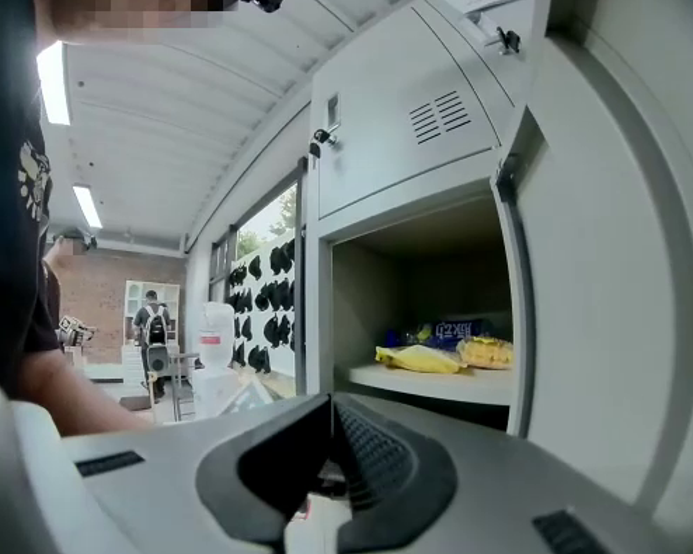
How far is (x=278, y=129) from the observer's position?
57.09 inches

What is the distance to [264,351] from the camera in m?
1.898

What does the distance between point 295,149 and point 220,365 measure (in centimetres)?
183.5

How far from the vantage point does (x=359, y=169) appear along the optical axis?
29.1cm

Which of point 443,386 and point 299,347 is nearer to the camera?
point 443,386

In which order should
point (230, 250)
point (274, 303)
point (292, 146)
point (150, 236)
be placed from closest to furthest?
point (292, 146) < point (274, 303) < point (230, 250) < point (150, 236)

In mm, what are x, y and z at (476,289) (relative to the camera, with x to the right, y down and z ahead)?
(316, 28, 474)

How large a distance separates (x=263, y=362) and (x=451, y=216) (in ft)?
6.852

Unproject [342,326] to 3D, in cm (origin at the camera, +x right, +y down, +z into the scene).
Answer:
(-0.6, 8.5, 35.9)

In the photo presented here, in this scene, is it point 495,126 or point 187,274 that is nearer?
point 495,126

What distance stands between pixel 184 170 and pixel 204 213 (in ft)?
2.754

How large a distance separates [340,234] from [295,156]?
1708 mm

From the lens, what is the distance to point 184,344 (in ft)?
10.991

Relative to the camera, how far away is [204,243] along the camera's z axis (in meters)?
3.232

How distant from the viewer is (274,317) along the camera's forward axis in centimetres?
181.2

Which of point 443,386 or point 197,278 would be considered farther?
point 197,278

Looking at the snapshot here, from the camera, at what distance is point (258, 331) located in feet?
6.577

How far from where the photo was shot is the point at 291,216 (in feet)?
5.916

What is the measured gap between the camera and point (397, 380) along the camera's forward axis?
0.880 ft

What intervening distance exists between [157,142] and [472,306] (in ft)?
9.064

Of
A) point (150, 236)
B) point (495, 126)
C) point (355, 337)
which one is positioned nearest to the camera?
point (495, 126)

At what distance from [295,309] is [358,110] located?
131.1 cm

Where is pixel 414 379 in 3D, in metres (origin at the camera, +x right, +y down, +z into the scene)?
(0.093, 0.136, 0.260)
